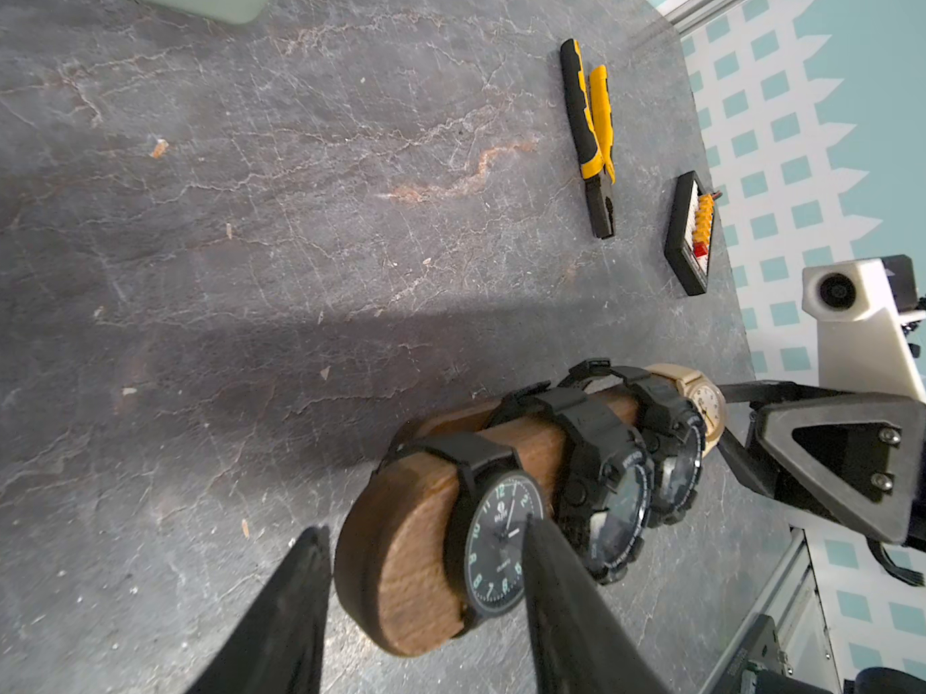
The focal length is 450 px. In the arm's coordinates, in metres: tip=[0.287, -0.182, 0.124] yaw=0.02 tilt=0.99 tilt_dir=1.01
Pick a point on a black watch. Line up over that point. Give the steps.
Black watch: pixel (497, 501)
Where the gripper would land: (339, 528)
Gap right in the image: about 0.039 m
Gap up in the image: about 0.004 m
Image right, in the arm's axes = (cos(yaw), sin(yaw)) = (cos(0.02), sin(0.02)) = (1.000, 0.020)
Image up, in the arm's axes = (-sin(yaw), cos(yaw)) = (-0.020, 1.000)
Move = gap right * image right + gap up * image up = 0.039 * (1.000, 0.020) + 0.004 * (-0.020, 1.000) = (0.039, 0.005) m
New position = tip + move = (0.287, -0.182) + (0.039, 0.005) = (0.326, -0.177) m
Distance to move = sqrt(0.039^2 + 0.005^2) = 0.039 m
Lined up to begin with (within 0.02 m)? 0.039 >= 0.02, so no
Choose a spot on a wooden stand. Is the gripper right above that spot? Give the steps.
Wooden stand: pixel (399, 599)
Where the gripper would land: (339, 528)
Gap right in the image: about 0.013 m
Gap up in the image: about -0.016 m
Image right, in the arm's axes = (cos(yaw), sin(yaw)) = (cos(0.02), sin(0.02)) = (1.000, 0.020)
Image up, in the arm's axes = (-sin(yaw), cos(yaw)) = (-0.020, 1.000)
Move = gap right * image right + gap up * image up = 0.013 * (1.000, 0.020) + (-0.016) * (-0.020, 1.000) = (0.013, -0.016) m
New position = tip + move = (0.287, -0.182) + (0.013, -0.016) = (0.300, -0.198) m
Distance to move = sqrt(0.013^2 + (-0.016)^2) = 0.021 m
Lined up (within 0.02 m)? 0.021 >= 0.02, so no
